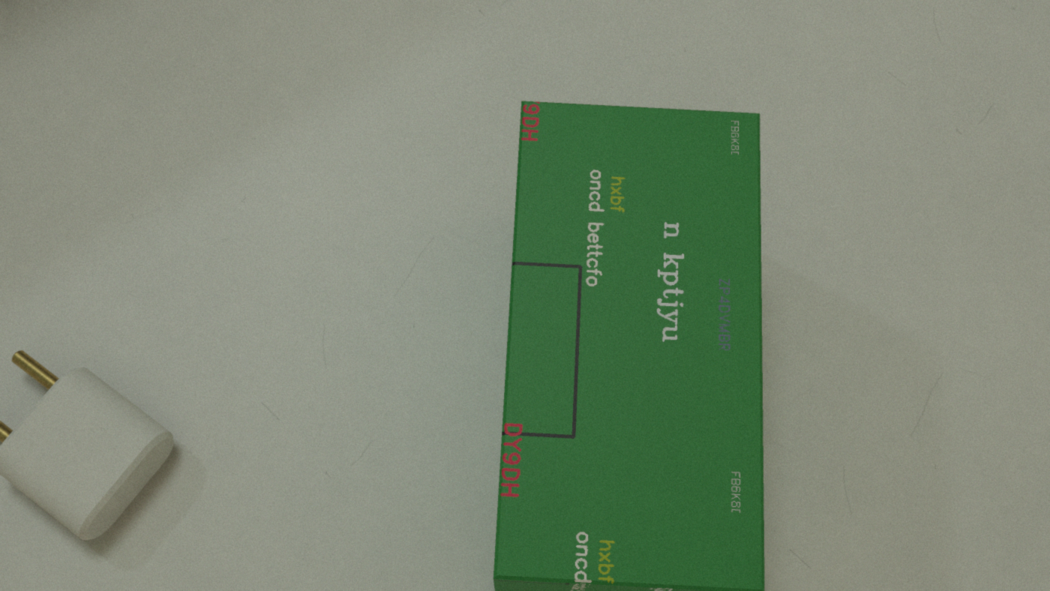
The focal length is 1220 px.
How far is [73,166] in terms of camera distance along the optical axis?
382mm

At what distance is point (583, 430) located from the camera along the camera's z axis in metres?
0.279

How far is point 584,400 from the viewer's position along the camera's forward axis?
0.281 m

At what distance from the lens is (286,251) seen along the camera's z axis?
14.73 inches

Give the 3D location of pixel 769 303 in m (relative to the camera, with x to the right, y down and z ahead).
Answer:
(0.074, 0.002, 0.371)

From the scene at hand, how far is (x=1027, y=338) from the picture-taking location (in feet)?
1.208

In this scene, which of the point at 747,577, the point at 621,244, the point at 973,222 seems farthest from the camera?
the point at 973,222

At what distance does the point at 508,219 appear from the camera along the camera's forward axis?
1.242 ft

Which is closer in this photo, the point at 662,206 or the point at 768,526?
the point at 662,206

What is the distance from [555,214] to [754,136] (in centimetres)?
5.4

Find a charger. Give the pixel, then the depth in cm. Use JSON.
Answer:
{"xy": [81, 449], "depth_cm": 33.6}

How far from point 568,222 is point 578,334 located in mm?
28

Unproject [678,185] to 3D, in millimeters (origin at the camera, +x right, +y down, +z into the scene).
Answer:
(38, -27, 299)

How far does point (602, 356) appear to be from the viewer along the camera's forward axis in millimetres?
285

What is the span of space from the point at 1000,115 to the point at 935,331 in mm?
79

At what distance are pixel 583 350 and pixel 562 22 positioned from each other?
0.507 ft

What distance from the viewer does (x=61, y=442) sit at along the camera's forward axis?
336 mm

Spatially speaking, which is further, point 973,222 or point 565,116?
point 973,222
